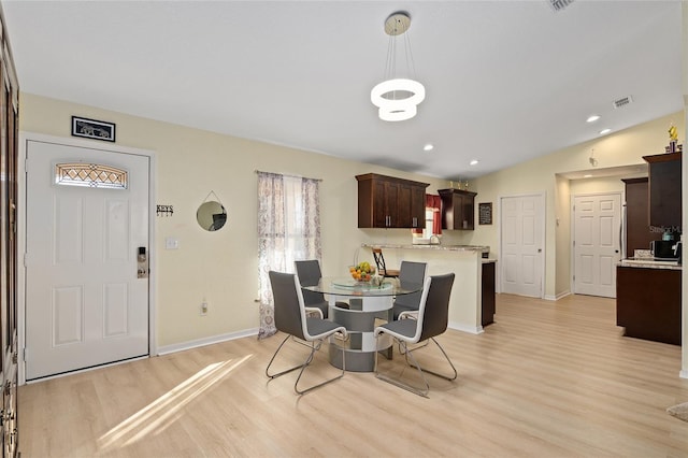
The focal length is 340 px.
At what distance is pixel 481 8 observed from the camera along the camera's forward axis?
2494 mm

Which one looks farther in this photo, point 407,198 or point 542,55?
point 407,198

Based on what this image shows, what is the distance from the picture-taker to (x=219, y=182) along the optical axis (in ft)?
13.1

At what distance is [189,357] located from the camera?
3.52 meters

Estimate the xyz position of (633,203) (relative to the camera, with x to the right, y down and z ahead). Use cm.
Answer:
(485, -42, 571)

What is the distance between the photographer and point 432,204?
7.09 meters

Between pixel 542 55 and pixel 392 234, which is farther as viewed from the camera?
pixel 392 234

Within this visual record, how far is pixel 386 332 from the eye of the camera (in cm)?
289

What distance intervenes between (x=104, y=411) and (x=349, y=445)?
182 cm

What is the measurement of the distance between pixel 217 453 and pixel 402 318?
6.65 ft

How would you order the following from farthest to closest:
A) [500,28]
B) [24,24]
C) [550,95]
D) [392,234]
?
1. [392,234]
2. [550,95]
3. [500,28]
4. [24,24]

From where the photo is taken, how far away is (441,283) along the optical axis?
2.68 m

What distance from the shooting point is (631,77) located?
3.90 metres

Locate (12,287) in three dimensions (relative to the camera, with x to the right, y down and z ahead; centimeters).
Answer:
(-180, 32, 185)

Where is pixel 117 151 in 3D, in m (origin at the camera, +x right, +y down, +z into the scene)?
(-2.21, -0.76, 3.33)

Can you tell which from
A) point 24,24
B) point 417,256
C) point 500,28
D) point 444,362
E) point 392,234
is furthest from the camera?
point 392,234

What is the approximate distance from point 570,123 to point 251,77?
181 inches

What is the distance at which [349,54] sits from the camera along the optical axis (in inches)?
112

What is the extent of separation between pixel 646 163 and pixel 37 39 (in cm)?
760

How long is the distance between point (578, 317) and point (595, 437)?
3.59m

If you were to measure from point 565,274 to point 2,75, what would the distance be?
8.21 meters

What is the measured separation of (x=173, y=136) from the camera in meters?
3.67

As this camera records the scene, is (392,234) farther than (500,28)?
Yes
